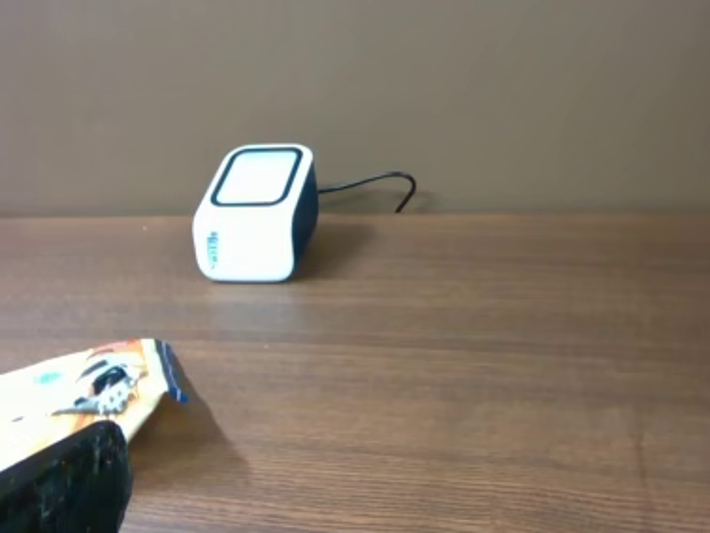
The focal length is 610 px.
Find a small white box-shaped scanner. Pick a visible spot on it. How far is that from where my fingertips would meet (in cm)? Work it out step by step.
Where the fingertips would meet: at (422, 452), depth ≈ 9.5 cm
Small white box-shaped scanner: at (255, 217), depth ≈ 51.1 cm
Ahead = object depth − fingertip depth = 51.1 − 9.5 = 41.6 cm
Right of the fingertips ≈ -14.1 cm
Down from the fingertips ≈ -4.3 cm
Straight-line distance = √(ahead² + right² + down²) = √(41.6² + (-14.1)² + (-4.3)²) = 44.1 cm
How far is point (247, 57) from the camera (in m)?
0.608
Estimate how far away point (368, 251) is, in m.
0.568
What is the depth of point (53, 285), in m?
0.550
